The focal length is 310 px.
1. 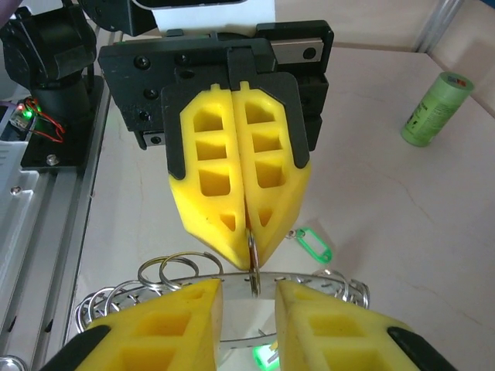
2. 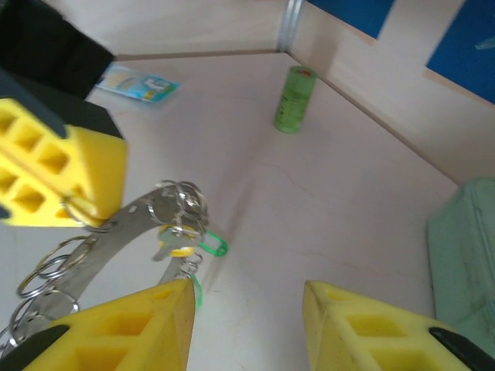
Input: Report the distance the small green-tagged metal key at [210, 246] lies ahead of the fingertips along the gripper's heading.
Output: about 216 millimetres
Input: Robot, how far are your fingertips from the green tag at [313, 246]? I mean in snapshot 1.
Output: about 262 millimetres
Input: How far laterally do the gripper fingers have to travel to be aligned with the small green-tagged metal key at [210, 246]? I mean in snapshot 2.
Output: left: 45 millimetres
